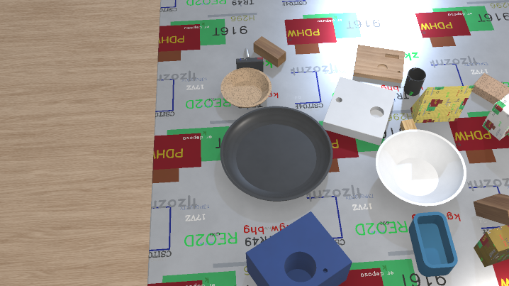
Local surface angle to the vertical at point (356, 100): 90 degrees
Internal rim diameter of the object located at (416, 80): 3.2 cm
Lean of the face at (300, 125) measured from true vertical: 63 degrees
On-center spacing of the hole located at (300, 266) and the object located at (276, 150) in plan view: 24.6 cm
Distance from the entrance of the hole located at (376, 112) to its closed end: 1.0 cm
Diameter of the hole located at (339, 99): 1.3 cm
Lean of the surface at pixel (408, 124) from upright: 90 degrees
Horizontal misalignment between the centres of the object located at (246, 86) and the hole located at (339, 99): 18.4 cm
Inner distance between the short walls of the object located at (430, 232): 8.6 cm
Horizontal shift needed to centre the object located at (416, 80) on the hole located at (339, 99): 15.9 cm
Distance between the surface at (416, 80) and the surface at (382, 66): 9.6 cm
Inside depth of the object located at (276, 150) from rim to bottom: 2.0 cm
